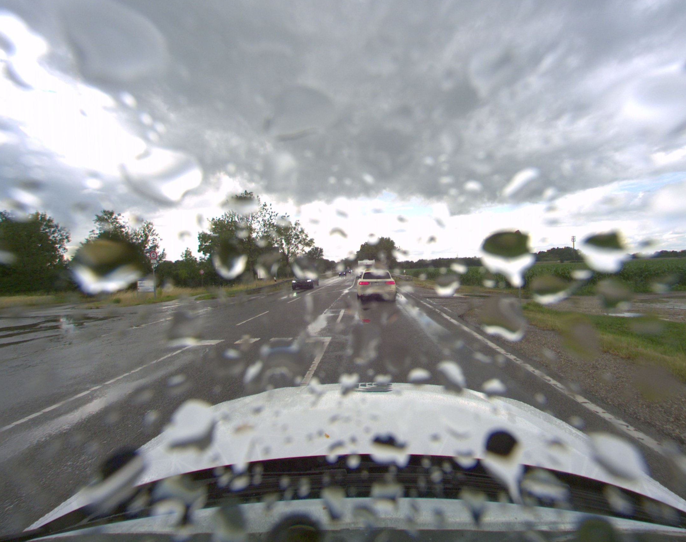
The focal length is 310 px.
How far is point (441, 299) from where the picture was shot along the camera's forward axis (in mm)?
13744

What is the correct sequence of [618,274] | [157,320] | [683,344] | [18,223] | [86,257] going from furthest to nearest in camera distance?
[18,223] → [86,257] → [618,274] → [157,320] → [683,344]

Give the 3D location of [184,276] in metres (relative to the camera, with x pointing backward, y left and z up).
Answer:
(-49.78, 24.31, -0.89)

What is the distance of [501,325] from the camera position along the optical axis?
313 inches

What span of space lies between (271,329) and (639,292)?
76.3ft

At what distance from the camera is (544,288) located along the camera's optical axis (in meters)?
20.0

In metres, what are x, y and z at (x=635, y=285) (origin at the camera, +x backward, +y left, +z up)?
(-19.22, -19.29, -0.98)

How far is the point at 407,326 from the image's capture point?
25.3ft

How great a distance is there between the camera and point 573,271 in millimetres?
20047

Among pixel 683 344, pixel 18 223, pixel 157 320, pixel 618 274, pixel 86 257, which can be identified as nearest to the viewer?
pixel 683 344

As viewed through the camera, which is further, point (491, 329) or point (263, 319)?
point (263, 319)

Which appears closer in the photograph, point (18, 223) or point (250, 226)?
point (250, 226)

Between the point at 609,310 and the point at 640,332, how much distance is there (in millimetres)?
4706

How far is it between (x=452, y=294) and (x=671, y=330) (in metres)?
9.89

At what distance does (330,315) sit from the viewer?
989 centimetres

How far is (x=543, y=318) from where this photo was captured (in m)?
8.52

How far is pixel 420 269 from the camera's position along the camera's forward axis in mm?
62845

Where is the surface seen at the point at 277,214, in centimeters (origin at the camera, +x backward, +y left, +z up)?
(-4154, 850, 736)

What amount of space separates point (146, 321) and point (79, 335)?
2280mm

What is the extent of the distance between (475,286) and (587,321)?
17000 mm

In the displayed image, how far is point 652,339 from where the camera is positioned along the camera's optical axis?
697 centimetres

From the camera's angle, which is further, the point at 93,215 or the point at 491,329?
the point at 93,215

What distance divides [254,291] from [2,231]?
4011cm
